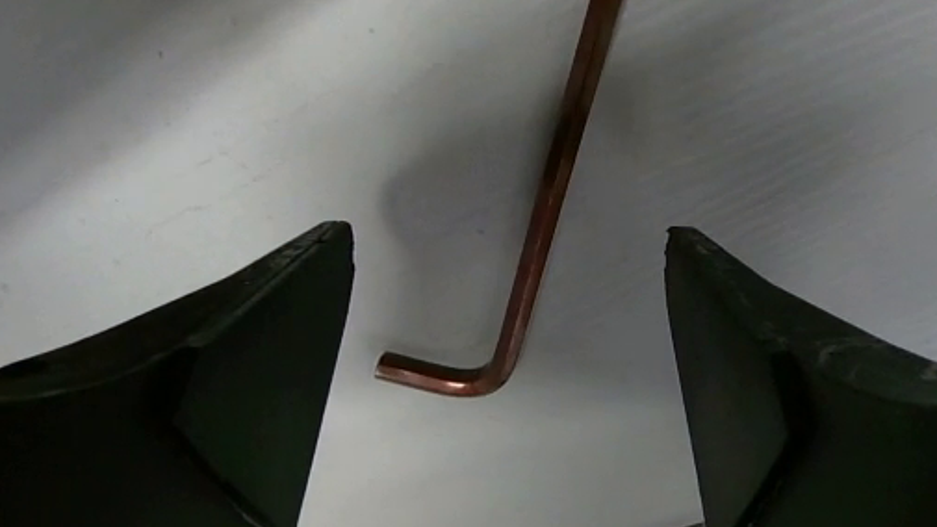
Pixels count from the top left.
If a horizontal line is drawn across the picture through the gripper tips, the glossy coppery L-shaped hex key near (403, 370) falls below it.
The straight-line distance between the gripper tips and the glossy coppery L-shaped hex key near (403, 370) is 0.06 metres.
